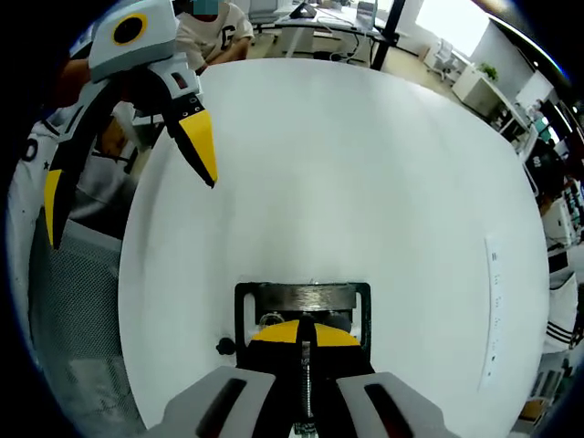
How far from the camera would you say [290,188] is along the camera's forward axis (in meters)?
0.22

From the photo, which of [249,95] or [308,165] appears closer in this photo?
[308,165]

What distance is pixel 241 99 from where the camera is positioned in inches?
10.37

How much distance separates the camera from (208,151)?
3.68 inches

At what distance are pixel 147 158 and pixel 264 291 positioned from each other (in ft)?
0.94

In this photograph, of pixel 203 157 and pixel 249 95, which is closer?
pixel 203 157

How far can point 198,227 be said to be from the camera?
19.6 centimetres

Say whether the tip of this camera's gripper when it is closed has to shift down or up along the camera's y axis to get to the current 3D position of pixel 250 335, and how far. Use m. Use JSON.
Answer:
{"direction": "down", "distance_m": 0.041}

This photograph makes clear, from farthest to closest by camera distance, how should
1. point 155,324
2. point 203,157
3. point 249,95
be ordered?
point 249,95 → point 155,324 → point 203,157

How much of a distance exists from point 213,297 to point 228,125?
0.775 ft

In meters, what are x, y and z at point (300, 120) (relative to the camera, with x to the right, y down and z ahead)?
(-0.003, -0.164, 0.252)

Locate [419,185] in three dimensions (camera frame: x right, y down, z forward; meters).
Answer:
(0.168, -0.066, 0.237)

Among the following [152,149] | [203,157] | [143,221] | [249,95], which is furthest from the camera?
[249,95]

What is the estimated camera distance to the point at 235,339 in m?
0.16

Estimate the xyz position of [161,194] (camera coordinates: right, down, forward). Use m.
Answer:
(-0.187, -0.049, 0.204)

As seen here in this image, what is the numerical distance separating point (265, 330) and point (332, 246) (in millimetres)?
127

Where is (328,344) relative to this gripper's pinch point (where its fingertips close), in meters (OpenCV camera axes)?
(0.008, -0.007, -0.044)

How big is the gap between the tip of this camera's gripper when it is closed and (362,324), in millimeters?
84

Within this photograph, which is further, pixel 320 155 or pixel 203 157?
pixel 320 155

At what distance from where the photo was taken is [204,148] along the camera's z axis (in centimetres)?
9.2

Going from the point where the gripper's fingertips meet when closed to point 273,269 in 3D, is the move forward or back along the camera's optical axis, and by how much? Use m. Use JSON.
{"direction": "forward", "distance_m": 0.065}

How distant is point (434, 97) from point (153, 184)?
2.181 feet

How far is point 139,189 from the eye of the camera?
0.669 ft

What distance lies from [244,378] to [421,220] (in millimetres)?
254

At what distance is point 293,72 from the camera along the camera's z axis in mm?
300

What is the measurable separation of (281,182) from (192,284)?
0.15m

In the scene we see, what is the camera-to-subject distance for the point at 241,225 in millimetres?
201
